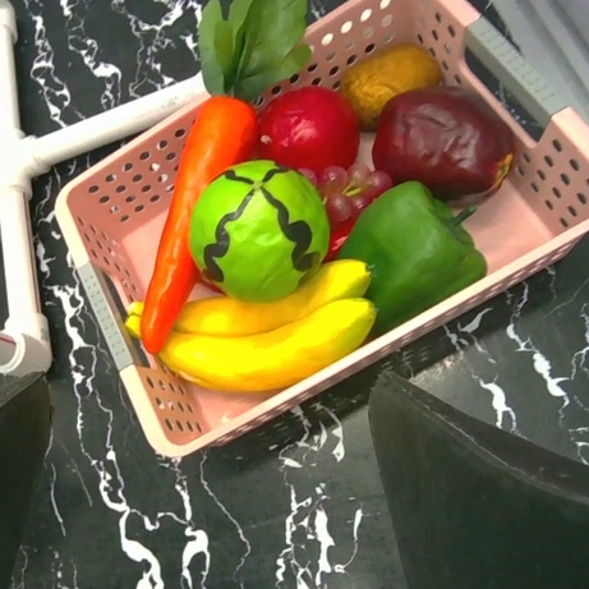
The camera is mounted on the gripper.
Can I get the width of the green fruit (centimetres)? Answer: Approx. 7.7 centimeters.
depth of the green pepper
[centimetres] Answer: Approx. 31.5 centimeters.
What's the camera depth reading for the green fruit (centimetres)? Answer: Approx. 28.7 centimeters.
